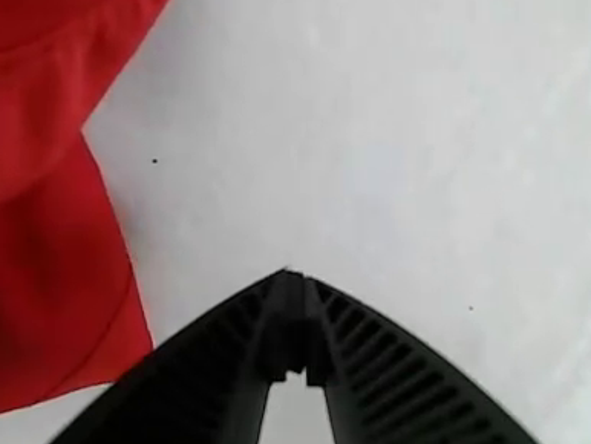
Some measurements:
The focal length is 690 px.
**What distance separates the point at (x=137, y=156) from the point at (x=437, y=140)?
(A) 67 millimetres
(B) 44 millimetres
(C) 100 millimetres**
A

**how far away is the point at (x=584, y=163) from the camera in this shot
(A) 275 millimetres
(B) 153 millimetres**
B

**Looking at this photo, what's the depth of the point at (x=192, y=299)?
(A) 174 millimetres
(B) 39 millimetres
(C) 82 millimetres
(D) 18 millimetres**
A

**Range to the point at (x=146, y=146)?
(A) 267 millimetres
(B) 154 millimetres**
B

